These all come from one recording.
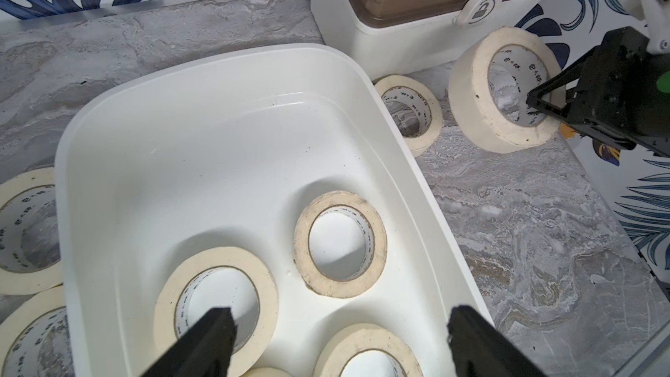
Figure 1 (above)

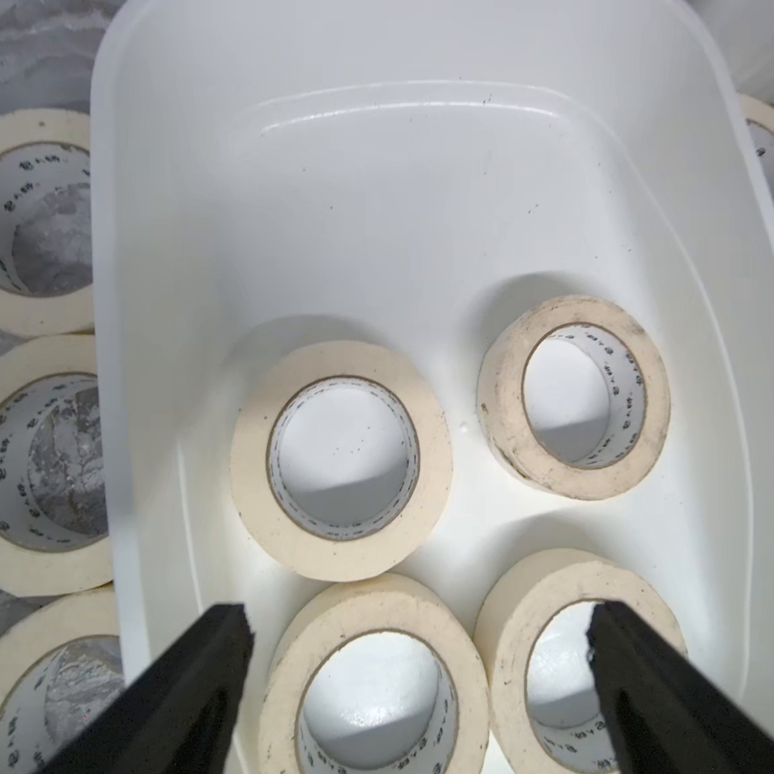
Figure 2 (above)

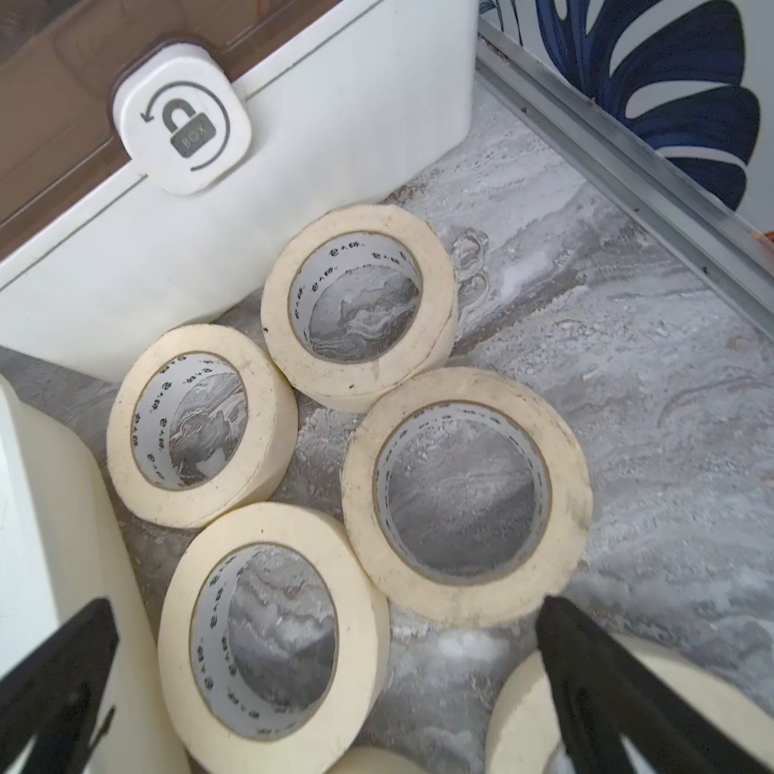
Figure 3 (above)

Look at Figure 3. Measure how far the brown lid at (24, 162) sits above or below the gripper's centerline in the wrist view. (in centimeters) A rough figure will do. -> 8 up
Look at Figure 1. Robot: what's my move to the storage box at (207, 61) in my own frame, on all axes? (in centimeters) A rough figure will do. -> 15 to the left, then 4 up, then 26 forward
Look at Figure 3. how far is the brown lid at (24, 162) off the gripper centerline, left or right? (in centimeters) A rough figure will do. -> 13 to the left
